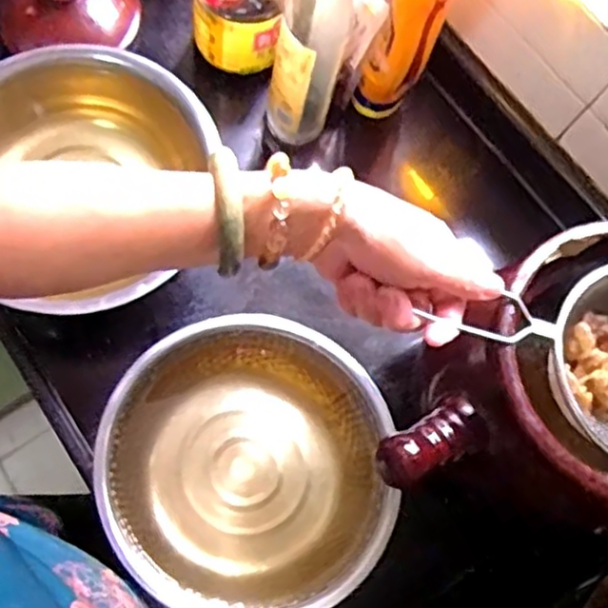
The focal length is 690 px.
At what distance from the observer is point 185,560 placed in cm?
56.3

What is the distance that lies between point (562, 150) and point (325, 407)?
14.13 inches

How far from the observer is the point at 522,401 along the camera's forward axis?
0.448m

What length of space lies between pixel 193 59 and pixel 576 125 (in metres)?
0.387

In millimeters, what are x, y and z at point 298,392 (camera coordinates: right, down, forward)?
(-8, 82, 639)

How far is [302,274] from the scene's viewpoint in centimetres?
70.9

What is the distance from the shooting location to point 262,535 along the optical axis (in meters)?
0.597

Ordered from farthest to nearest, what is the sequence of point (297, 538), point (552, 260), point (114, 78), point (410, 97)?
point (410, 97) > point (114, 78) > point (297, 538) > point (552, 260)

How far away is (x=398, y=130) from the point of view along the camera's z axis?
78.3 centimetres

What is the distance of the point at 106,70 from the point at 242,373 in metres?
0.318

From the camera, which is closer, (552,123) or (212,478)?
(212,478)

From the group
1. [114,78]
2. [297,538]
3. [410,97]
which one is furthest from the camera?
[410,97]

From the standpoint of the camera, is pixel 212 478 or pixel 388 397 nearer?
pixel 212 478

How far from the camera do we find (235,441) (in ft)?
2.018

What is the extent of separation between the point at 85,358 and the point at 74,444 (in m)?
0.112

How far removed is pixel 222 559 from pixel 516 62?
0.537 metres

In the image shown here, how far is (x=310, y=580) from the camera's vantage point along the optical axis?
559 mm

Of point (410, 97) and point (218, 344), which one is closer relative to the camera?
point (218, 344)

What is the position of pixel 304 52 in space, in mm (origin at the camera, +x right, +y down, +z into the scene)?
(-3, -215, 604)

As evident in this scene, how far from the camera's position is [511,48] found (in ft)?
2.273

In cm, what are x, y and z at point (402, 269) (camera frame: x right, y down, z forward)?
(5.5, -2.0, 41.4)

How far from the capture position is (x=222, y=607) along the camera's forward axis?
1.757 feet

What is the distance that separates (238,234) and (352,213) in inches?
2.59
